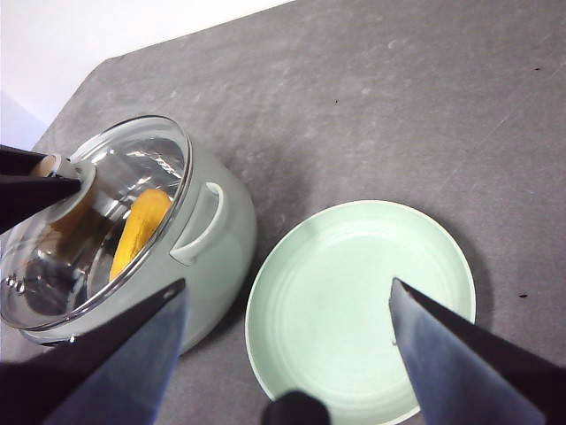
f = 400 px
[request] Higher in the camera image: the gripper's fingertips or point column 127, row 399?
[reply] the gripper's fingertips
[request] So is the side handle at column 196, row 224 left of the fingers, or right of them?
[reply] left
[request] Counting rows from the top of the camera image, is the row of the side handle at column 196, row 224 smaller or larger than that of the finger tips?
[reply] smaller
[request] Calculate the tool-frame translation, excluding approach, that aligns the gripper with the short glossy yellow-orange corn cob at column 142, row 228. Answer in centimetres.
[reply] left by 15.6 cm; down by 9.9 cm
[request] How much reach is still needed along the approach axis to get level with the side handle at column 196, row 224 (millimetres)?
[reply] 201 mm
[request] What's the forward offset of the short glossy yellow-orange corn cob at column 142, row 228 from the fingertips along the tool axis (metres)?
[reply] 0.276 m
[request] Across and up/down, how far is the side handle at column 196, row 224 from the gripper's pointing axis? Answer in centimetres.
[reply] left by 8.0 cm; down by 6.3 cm
